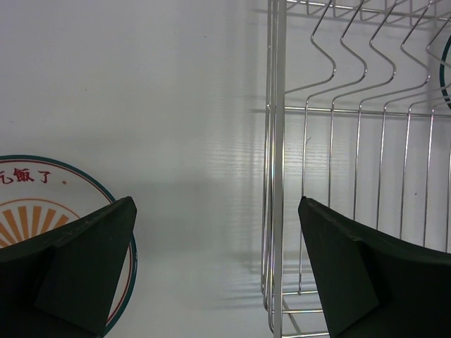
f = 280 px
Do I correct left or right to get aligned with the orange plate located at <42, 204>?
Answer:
Left.
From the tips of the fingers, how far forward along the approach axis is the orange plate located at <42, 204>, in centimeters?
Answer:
Around 6.2 cm.
